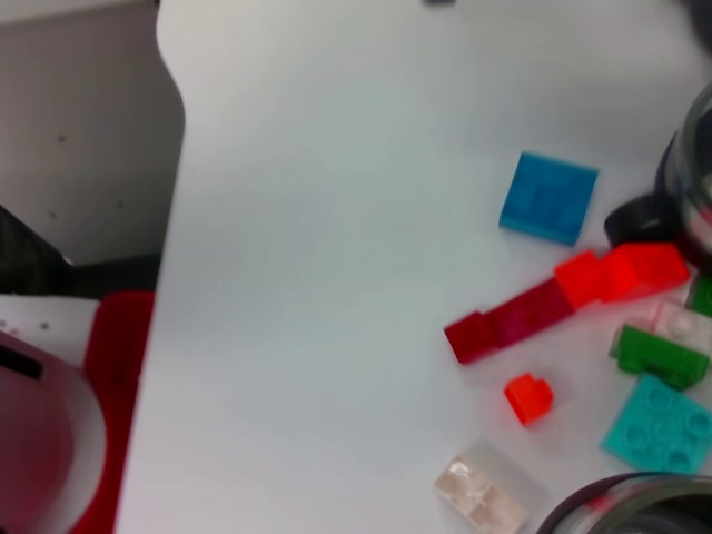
**Question:** Find a blue block and give the pixel.
**Answer:** (547, 198)

**Question:** Along the viewing direction, how far away is the spot at (683, 270) in m?
**Answer:** About 0.262 m from the camera.

**Question:** Find the depth of the spot at (474, 377). [m]
**Answer:** It's roughly 0.266 m from the lens.

